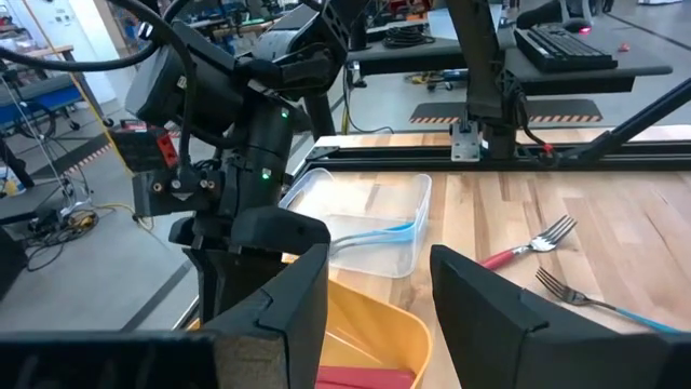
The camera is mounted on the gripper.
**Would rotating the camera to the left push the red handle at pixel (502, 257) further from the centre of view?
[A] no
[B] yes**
[B] yes

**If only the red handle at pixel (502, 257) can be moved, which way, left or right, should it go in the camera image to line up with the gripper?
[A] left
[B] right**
[A] left

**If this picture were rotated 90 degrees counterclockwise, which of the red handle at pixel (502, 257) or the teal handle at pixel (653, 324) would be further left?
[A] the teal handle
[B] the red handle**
[B] the red handle

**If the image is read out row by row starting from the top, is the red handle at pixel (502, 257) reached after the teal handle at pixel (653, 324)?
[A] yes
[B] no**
[B] no

